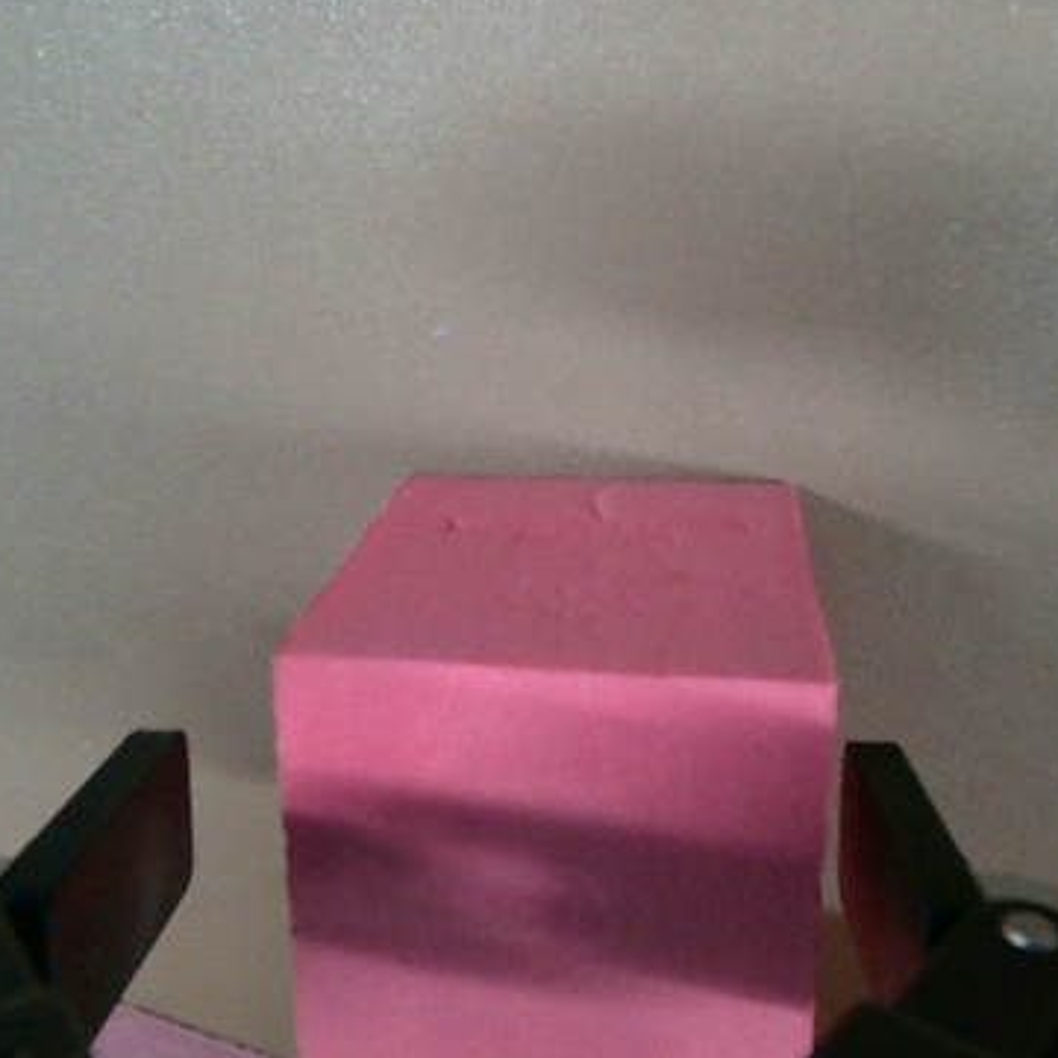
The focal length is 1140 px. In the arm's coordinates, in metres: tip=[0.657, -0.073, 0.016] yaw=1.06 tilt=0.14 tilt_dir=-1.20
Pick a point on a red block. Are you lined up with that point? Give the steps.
Red block: at (556, 789)
Where the gripper would land: (516, 801)
Error right in the image ≈ 0.012 m
Error up in the image ≈ 0.026 m
Image right, in the arm's axes = (cos(yaw), sin(yaw)) = (cos(1.06), sin(1.06)) = (0.489, 0.872)
Image up, in the arm's axes = (-sin(yaw), cos(yaw)) = (-0.872, 0.489)
Move = error right × image right + error up × image up = 0.012 × (0.489, 0.872) + 0.026 × (-0.872, 0.489) = (-0.017, 0.023) m
Goal = tip + move = (0.657, -0.073) + (-0.017, 0.023) = (0.640, -0.050) m
Distance to move = √((-0.017)² + 0.023²) = 0.029 m
Lined up (within 0.02 m)? 0.029 ≥ 0.02, so no
